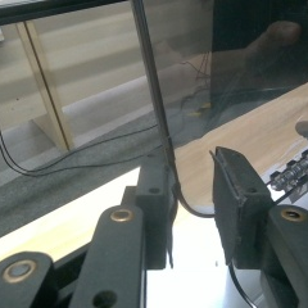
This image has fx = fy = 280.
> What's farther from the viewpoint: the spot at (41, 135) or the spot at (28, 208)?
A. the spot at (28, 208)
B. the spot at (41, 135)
B. the spot at (41, 135)
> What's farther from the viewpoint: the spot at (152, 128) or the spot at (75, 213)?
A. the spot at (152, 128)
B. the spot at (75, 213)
A. the spot at (152, 128)
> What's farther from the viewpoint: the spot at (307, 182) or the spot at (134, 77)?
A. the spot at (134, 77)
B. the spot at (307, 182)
A. the spot at (134, 77)
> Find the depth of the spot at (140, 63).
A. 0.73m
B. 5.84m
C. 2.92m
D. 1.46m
D. 1.46m
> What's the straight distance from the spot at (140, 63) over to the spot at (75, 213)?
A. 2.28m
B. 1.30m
B. 1.30m
